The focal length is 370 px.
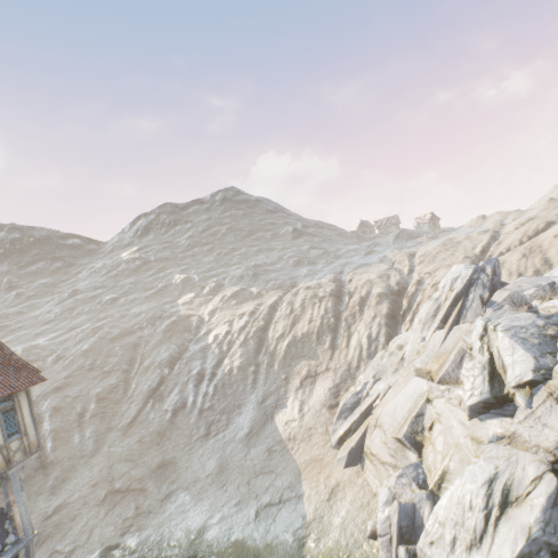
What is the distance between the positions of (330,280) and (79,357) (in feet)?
117

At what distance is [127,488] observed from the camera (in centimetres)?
2800

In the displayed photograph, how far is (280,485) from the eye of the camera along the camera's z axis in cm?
2471

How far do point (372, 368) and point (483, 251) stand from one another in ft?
73.0

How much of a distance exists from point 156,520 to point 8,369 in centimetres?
1550

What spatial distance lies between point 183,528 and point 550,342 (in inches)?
953

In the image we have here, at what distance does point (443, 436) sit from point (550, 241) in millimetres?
25293

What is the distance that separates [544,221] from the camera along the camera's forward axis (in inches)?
1564

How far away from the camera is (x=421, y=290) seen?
38720mm

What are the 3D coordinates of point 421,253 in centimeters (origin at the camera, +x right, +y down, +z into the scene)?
(2015, -334, 5131)

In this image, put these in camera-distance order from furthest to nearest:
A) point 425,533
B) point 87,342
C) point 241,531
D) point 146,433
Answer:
point 87,342
point 146,433
point 241,531
point 425,533

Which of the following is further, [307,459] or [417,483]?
[307,459]

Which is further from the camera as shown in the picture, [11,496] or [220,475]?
[220,475]

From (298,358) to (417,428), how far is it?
1861 cm

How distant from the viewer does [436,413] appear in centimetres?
2026

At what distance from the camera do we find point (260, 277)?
218ft

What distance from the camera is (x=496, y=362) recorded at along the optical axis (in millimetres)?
17725

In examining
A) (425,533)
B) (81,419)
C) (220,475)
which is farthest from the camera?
(81,419)

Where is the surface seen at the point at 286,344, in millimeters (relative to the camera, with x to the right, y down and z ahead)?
(932, 7439, 40638)

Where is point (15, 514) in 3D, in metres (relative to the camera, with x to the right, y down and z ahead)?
(-11.06, 9.93, 15.18)

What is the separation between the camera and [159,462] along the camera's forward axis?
30.5 m

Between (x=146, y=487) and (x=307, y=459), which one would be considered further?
(x=146, y=487)

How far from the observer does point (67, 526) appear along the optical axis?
84.3 feet
